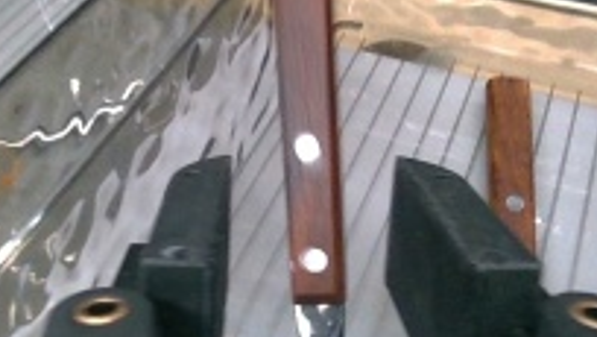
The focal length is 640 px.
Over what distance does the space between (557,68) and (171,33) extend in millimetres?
155

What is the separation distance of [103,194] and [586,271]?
155mm

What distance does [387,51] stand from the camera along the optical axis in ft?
0.932

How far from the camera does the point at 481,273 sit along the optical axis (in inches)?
2.82

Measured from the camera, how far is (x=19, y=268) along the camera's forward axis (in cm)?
13.8

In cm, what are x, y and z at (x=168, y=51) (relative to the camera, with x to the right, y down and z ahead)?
(-5.1, -4.6, 24.5)

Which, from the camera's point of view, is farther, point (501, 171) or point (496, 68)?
point (496, 68)

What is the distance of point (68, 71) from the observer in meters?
0.189

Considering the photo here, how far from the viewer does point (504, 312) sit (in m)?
0.072

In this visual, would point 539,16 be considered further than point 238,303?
Yes

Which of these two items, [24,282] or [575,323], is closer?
[575,323]

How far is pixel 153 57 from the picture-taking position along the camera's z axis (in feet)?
0.772

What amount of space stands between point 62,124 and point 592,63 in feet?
0.661

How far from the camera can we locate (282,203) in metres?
0.232

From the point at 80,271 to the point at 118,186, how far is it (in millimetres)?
24

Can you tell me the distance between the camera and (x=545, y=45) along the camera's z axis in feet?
0.858

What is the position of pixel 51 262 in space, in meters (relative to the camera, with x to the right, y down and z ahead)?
(-0.059, 0.022, 0.148)
